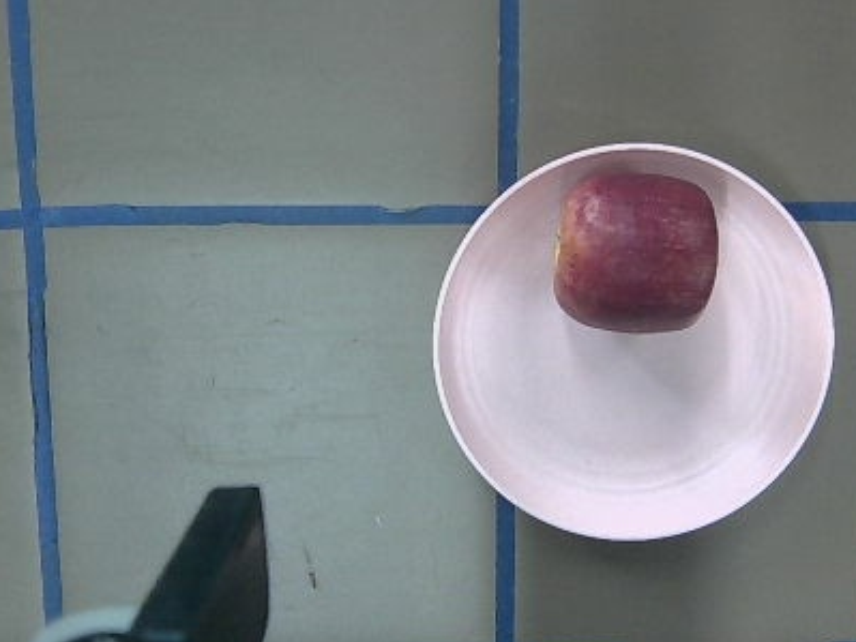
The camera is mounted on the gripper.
Compare the dark red apple with the wide pale pink plate: which one is closer to the camera?
The dark red apple.

how wide is the wide pale pink plate, more than 10 inches? (yes/no)
No.

